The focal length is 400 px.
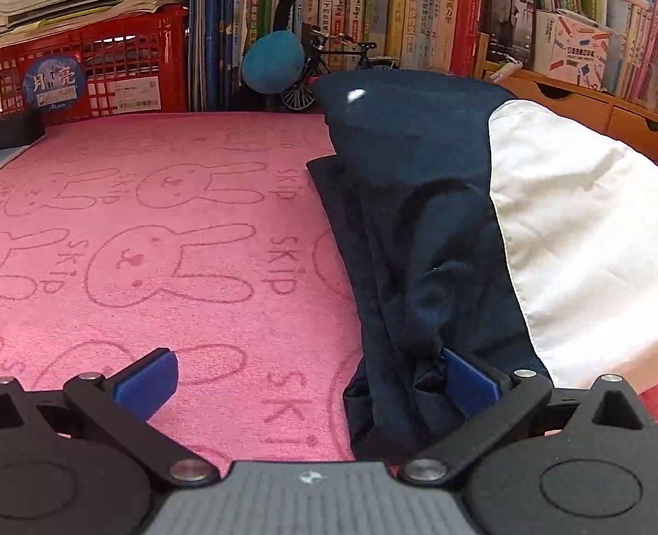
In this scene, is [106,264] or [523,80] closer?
[106,264]

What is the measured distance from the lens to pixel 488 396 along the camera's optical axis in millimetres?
96

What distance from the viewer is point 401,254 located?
0.525 feet

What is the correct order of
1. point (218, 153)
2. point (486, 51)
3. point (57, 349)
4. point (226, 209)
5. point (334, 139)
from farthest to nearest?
1. point (486, 51)
2. point (218, 153)
3. point (226, 209)
4. point (334, 139)
5. point (57, 349)

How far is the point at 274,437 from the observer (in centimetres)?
14.6

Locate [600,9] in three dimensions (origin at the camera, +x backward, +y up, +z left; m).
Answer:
(-0.426, 0.406, -0.445)

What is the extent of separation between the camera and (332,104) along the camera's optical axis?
0.219 m

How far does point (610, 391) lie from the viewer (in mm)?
77

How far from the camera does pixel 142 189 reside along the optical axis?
0.937 ft

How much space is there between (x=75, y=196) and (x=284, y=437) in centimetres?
25.9

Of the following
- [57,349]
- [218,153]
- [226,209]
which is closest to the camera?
[57,349]

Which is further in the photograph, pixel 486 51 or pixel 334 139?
pixel 486 51

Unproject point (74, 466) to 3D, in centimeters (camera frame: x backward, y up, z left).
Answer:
(-5.2, -3.5, 4.3)

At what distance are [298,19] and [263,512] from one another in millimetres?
502

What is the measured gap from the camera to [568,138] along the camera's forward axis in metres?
0.173

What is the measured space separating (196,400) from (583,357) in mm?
153

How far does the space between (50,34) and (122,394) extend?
0.417 meters

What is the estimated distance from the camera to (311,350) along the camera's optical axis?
18.2 cm

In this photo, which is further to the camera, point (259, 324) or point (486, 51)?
point (486, 51)

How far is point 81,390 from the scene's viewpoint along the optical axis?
78mm

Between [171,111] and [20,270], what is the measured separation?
30.0 centimetres

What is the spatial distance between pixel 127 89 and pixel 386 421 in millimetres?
466

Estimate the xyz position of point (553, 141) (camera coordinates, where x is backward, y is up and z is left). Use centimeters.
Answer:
(-17.3, 6.3, -11.5)
